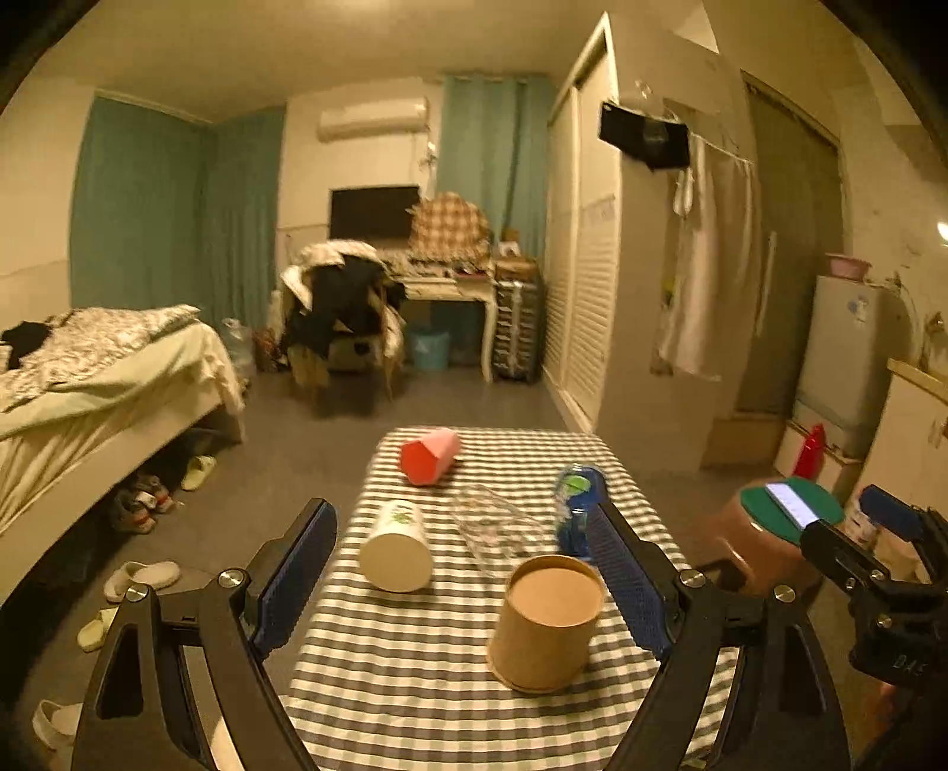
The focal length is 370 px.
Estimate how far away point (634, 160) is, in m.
1.013
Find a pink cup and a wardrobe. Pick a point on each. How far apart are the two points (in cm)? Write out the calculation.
Pink cup: pixel (429, 455), depth ≈ 47.6 cm
Wardrobe: pixel (592, 248), depth ≈ 161.0 cm
Gap across the image ≈ 109.2 cm
Depth gap = 161.0 − 47.6 = 113.4 cm
Total distance = √(gap across the image² + depth gap²) = √(109.2² + 113.4²) = 157.4 cm
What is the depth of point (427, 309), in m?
2.760
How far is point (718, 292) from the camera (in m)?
1.127
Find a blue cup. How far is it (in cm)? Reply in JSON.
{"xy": [578, 505], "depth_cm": 36.4}
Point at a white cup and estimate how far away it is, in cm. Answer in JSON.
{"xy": [395, 554], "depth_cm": 30.6}
